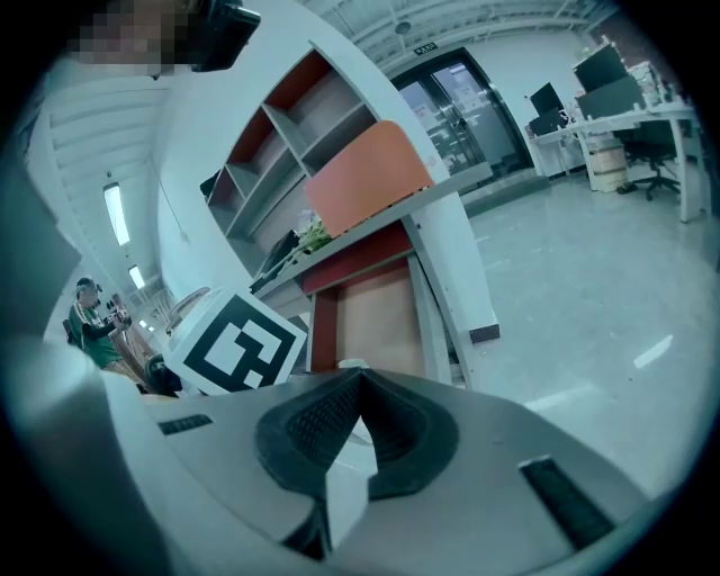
the surface at [294, 242] z distance from camera: 0.500 m
nearer item, the surface at [278, 320] vs the surface at [482, 290]: the surface at [278, 320]
the surface at [358, 154] or the surface at [243, 167] farther away: the surface at [243, 167]
the surface at [302, 201] vs the surface at [439, 324] closest: the surface at [439, 324]
dist the surface at [358, 154] to the surface at [302, 201]: 0.577 m
